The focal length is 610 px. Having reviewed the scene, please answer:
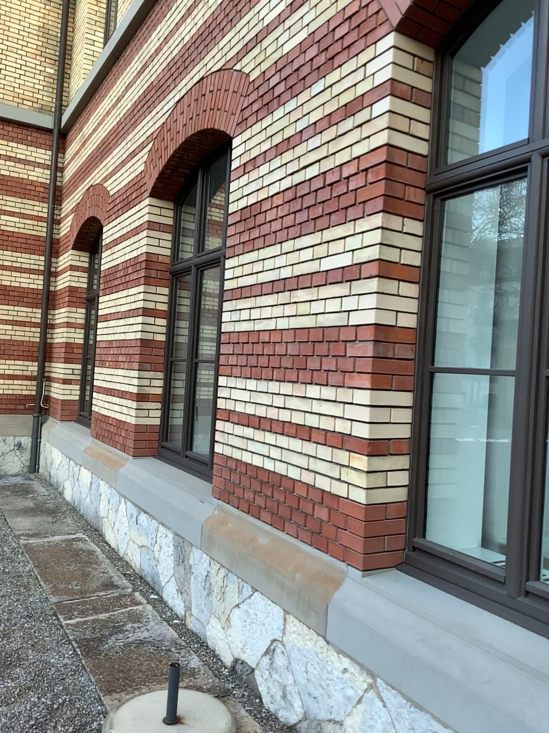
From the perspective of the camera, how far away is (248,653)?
3201 mm

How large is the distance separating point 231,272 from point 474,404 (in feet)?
5.50

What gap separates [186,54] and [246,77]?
4.29ft

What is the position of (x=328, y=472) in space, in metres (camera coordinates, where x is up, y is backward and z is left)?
(-0.54, -2.86, -0.26)

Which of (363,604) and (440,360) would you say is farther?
(440,360)

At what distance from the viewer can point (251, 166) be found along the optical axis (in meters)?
3.71

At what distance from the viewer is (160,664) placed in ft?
10.8

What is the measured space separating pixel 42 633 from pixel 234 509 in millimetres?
1383

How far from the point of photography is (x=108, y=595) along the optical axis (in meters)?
4.22

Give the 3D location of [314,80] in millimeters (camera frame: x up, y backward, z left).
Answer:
(1444, -3146, -214)

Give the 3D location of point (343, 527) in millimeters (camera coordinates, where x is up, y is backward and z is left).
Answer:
(-758, -2730, -314)

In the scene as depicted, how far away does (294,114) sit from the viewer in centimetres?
329

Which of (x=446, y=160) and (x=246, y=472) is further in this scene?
(x=246, y=472)

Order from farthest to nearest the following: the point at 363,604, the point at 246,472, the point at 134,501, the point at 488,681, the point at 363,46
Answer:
the point at 134,501, the point at 246,472, the point at 363,46, the point at 363,604, the point at 488,681

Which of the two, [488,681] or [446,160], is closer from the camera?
[488,681]

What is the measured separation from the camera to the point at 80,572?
14.9 feet

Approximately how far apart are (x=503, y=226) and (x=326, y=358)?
116 centimetres

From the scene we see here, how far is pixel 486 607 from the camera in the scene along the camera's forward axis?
7.27 feet

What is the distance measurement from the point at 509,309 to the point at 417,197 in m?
0.85

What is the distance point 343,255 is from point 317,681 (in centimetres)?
190

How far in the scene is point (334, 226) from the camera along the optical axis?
2.90 m

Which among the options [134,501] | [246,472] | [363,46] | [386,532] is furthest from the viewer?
[134,501]

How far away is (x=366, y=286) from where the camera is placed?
2.70 meters
